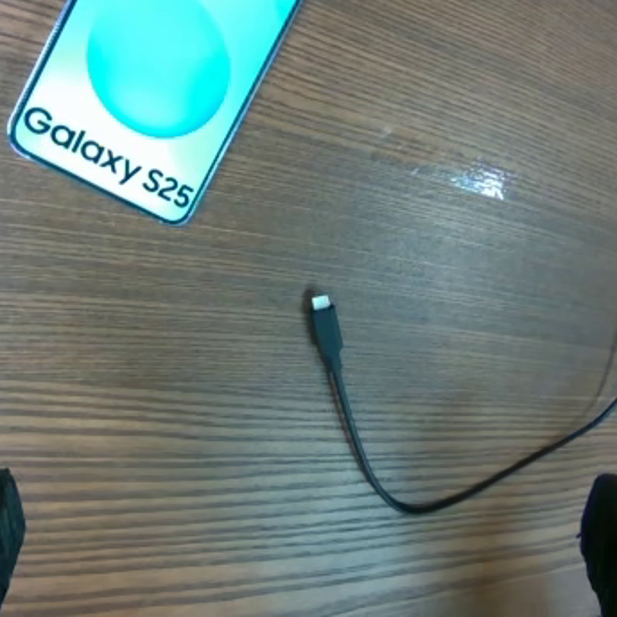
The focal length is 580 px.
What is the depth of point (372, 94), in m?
0.259
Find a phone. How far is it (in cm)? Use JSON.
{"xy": [164, 40], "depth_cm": 20.7}
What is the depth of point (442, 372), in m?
0.328
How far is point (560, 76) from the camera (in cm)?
30.3
